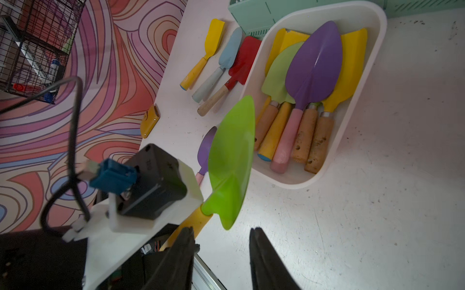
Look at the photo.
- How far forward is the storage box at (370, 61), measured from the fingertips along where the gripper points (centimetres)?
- 14.5 centimetres.
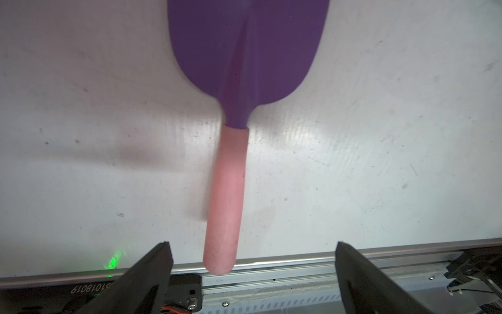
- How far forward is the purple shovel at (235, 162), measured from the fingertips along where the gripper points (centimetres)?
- 3.0 centimetres.
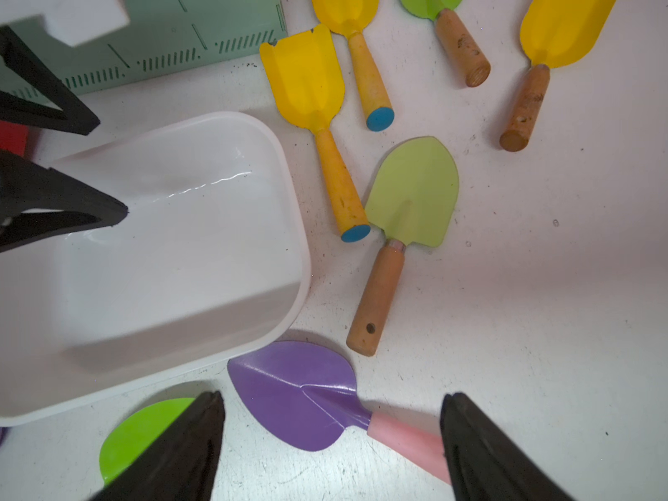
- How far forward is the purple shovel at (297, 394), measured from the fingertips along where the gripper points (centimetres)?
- 9.2 centimetres.
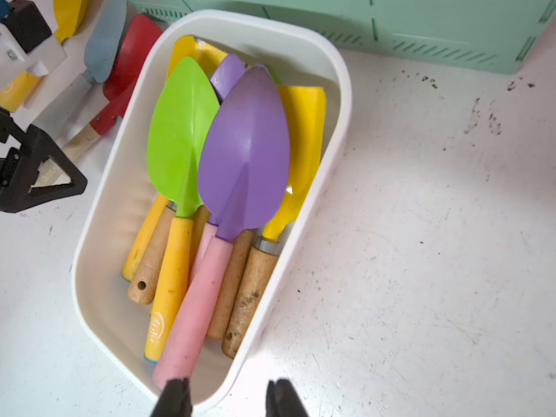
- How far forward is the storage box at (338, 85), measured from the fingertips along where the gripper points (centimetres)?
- 14.2 centimetres.
